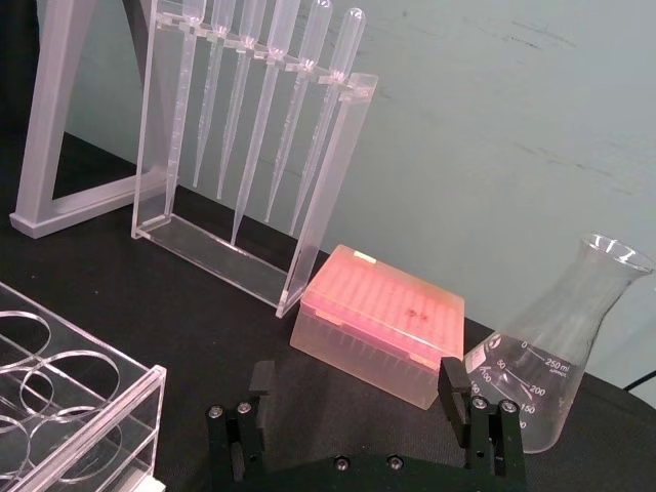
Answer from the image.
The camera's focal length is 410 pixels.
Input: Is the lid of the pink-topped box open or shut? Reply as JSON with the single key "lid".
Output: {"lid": "shut"}
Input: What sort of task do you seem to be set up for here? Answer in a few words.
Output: Handling laboratory equipment
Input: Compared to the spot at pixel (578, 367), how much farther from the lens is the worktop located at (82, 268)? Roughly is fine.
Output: around 45 millimetres
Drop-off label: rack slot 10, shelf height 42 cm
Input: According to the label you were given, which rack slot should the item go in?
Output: The item should go in rack slot 10.
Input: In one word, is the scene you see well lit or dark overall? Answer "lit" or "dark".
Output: lit
